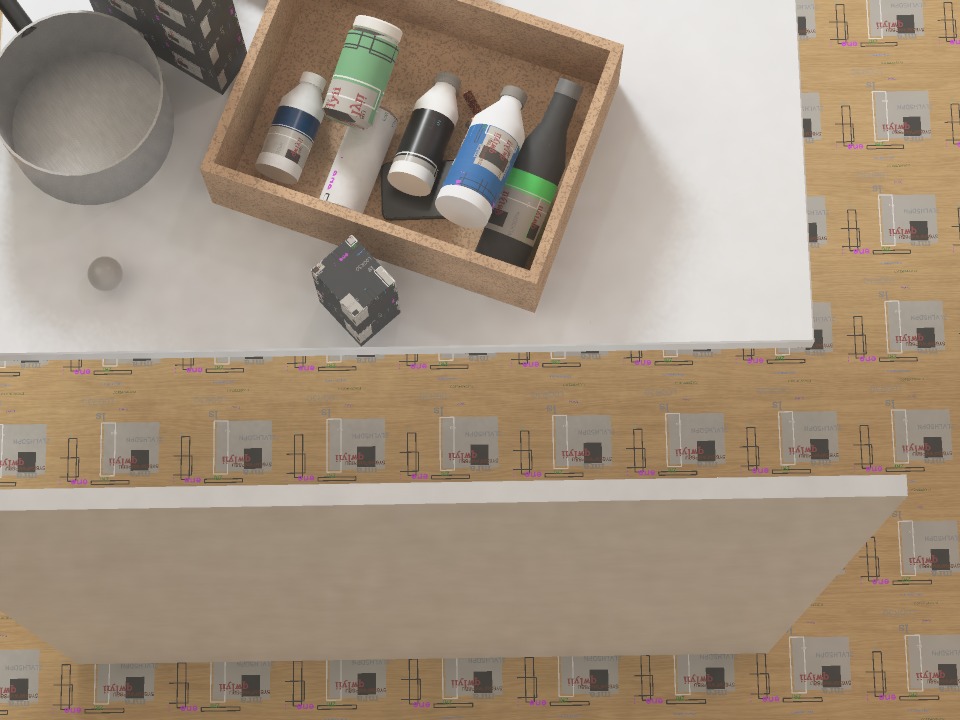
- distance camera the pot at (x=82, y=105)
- It's 274 cm away.
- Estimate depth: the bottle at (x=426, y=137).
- That's 267 cm.
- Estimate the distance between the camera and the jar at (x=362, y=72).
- 263 cm or so.
